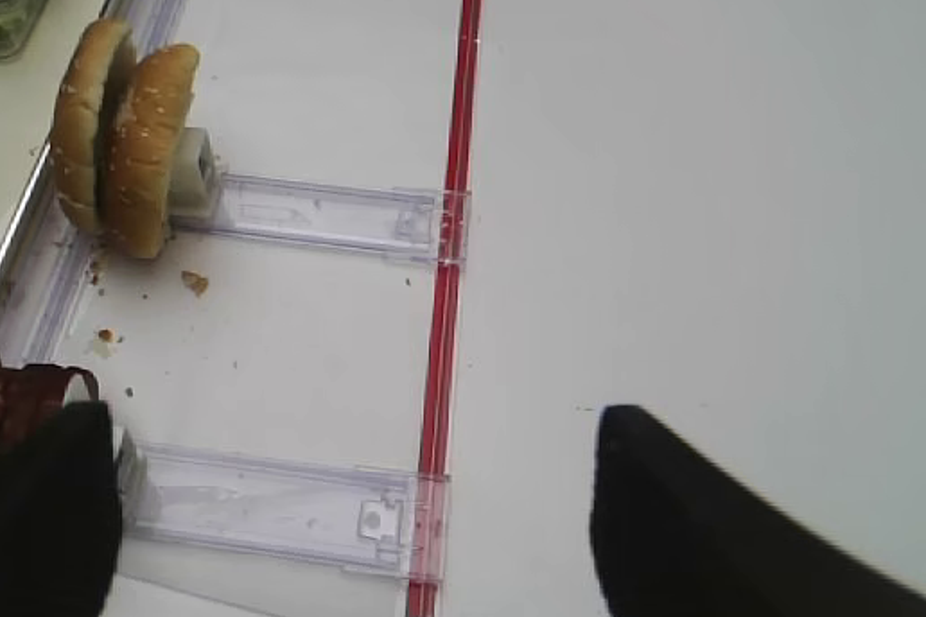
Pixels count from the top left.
Question: What is the projected distance from the fingertips to the red strip along the approach direction in mm? Reply in plain English.
Answer: 224mm more.

Question: Tell me if the red strip is further right than the fingers.
Answer: Yes

